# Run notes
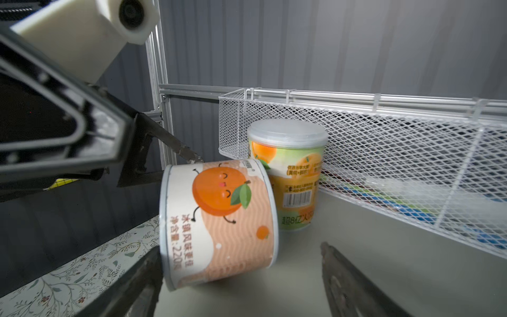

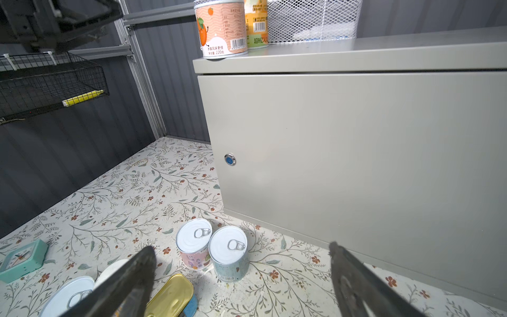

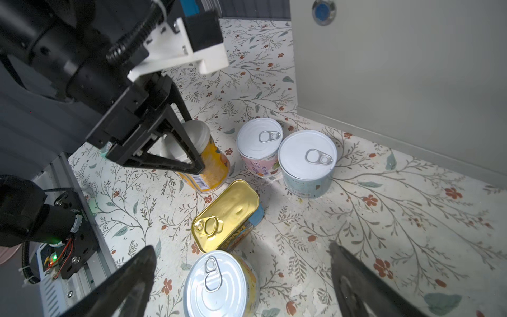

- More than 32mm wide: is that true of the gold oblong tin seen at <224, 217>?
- Yes.
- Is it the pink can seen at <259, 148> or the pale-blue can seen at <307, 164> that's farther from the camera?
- The pink can.
